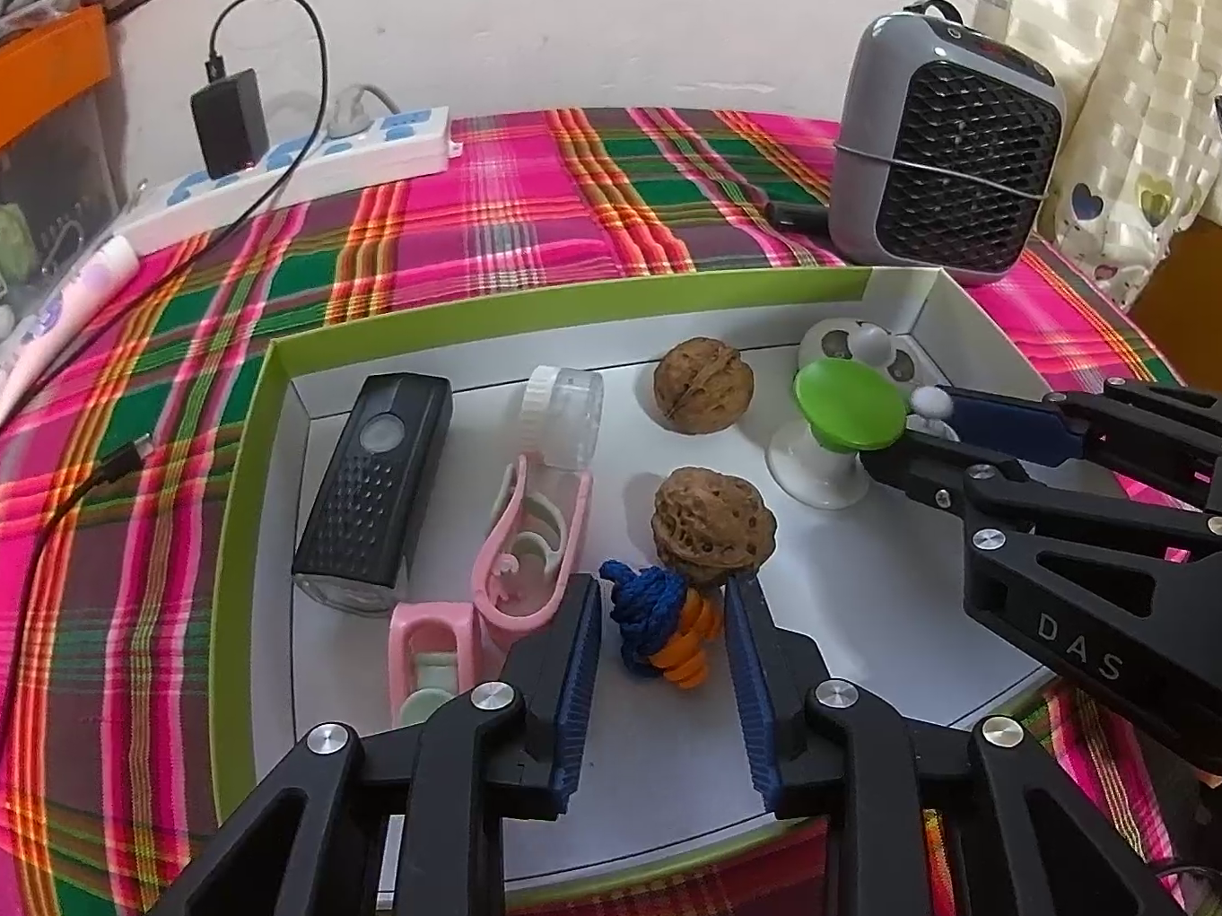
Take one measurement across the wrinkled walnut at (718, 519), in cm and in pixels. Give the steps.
Actual size ~ 2.7 cm
Edges: (654, 541), (764, 504)
Apparent size = sqrt((764 - 654)**2 + (541 - 504)**2) = 116 px
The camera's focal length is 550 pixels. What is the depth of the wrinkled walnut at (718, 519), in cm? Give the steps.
Distance from the camera = focal length * actual size / apparent size = 550 * 2.7 / 116 = 12.8 cm
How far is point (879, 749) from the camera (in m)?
0.064
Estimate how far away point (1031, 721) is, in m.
0.114
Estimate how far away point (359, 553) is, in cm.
10.7
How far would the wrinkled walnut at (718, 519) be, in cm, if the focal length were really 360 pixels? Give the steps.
Distance from the camera = focal length * actual size / apparent size = 360 * 2.7 / 116 = 8.4 cm
